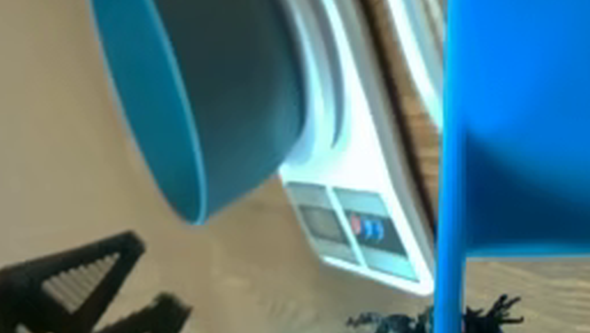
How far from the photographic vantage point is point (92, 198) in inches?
46.71

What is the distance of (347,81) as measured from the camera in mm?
378

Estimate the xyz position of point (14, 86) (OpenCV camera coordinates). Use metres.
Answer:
(-0.381, -0.117, 1.142)

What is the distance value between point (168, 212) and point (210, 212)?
0.657 metres

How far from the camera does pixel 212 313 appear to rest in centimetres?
97.6

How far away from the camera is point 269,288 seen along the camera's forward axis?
0.715m

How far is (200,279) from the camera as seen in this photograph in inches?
38.18

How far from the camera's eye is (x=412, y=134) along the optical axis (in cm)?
38.1

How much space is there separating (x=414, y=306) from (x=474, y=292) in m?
0.074

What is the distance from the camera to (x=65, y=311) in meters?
0.491

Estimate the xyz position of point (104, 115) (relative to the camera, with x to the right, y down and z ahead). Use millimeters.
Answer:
(-273, -79, 1189)

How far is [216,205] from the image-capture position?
38.7 cm

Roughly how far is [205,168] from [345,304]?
0.752ft

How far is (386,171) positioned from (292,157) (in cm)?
6.5

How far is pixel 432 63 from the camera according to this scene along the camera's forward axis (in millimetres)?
212

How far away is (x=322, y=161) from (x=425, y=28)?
0.234 meters

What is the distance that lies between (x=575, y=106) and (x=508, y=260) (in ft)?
0.873

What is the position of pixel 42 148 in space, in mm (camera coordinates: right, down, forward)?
(-347, -31, 1160)
